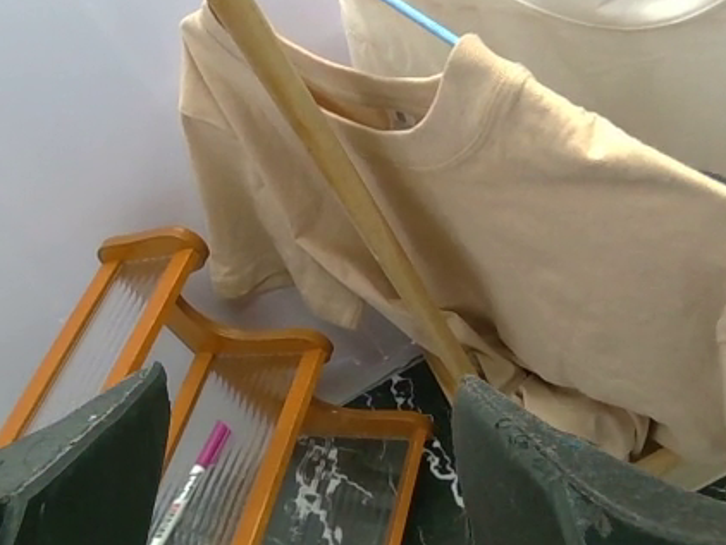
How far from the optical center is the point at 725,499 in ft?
1.665

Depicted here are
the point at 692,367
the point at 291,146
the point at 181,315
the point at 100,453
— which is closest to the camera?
the point at 100,453

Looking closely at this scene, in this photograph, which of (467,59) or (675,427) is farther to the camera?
(675,427)

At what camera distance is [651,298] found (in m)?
0.293

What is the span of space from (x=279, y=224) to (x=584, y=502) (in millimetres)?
494

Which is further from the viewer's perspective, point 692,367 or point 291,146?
point 291,146

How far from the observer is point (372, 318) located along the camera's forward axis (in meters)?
0.693

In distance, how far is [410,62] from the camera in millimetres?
464

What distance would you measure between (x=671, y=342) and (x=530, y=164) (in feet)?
0.351

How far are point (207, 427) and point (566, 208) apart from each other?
0.395 meters

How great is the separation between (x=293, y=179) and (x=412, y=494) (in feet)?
0.962

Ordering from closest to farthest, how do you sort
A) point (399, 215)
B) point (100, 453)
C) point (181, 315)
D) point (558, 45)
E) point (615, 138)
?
point (100, 453), point (615, 138), point (558, 45), point (399, 215), point (181, 315)

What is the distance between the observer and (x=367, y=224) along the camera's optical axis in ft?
1.248

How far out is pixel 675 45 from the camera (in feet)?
1.063

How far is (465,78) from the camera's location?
0.270 meters

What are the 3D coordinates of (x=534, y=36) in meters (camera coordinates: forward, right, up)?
(0.376, 0.092, 0.127)

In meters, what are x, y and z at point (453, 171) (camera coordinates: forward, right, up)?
(0.328, 0.042, 0.048)

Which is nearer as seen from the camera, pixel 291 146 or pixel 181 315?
pixel 291 146

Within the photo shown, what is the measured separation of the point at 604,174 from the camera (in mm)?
252

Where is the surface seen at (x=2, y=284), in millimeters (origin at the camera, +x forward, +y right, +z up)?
(572, -318, -10)

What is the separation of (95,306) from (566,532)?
0.501 meters

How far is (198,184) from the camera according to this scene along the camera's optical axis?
1.823 feet

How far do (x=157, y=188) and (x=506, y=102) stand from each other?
0.377 m
